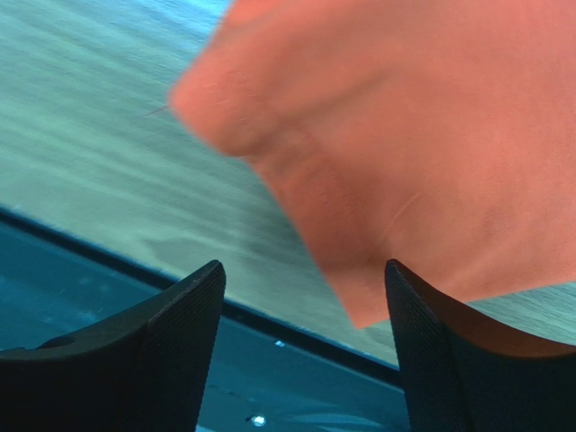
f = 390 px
depth to pixel x=449, y=21: 100 mm
sensor-to-pixel x=299, y=77 distance: 119 mm
pixel x=449, y=21 → pixel x=167, y=108 length: 92 mm
closest to lens, pixel x=146, y=381 or pixel x=476, y=243: pixel x=146, y=381
pixel x=371, y=192 depth from viewpoint: 136 mm
pixel x=287, y=344 camera depth: 204 mm
pixel x=167, y=108 depth (from camera): 136 mm
